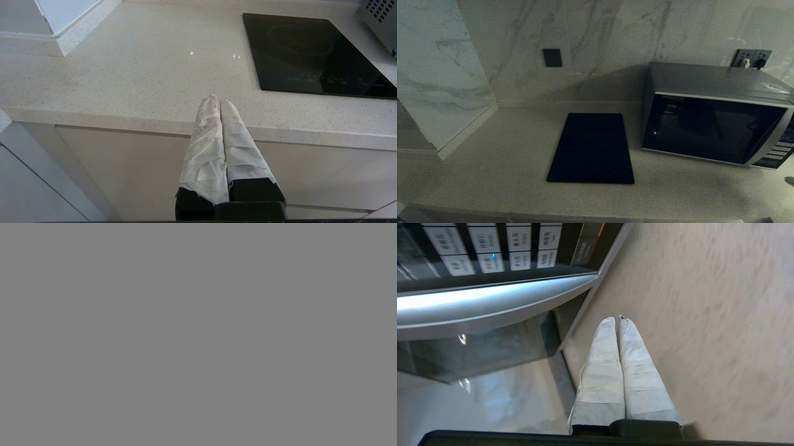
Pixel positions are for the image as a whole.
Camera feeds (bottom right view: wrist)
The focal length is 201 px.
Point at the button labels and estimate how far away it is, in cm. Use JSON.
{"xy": [487, 248], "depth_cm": 13.6}
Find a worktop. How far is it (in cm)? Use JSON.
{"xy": [707, 316], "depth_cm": 15.7}
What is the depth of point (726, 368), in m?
0.15
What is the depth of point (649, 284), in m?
0.21
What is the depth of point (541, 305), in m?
0.19
